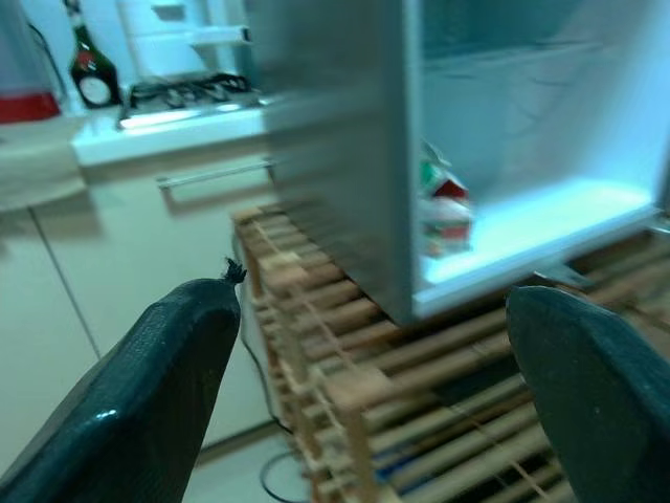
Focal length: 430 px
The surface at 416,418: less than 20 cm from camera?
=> No.
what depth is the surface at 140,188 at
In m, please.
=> 0.687 m.
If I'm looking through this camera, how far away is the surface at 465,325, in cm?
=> 43.3 cm.
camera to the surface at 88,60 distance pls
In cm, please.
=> 94.6 cm.
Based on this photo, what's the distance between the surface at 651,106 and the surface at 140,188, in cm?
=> 71.6 cm.
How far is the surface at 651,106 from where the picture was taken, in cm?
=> 49.7 cm.
